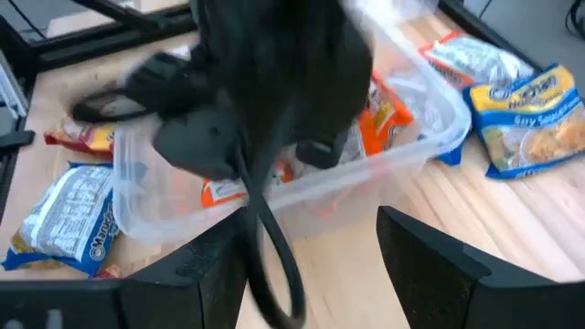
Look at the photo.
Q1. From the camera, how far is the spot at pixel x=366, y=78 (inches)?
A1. Approximately 5.4in.

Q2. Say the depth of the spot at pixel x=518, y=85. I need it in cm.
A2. Somewhere near 36.8cm.

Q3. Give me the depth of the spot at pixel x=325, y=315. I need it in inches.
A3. Maybe 11.0in.

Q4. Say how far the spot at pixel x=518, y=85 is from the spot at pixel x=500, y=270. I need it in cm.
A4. About 41.0cm, straight-line.

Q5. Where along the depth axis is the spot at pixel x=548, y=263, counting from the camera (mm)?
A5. It's about 290mm away.

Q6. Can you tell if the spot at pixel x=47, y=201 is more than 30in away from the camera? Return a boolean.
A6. false

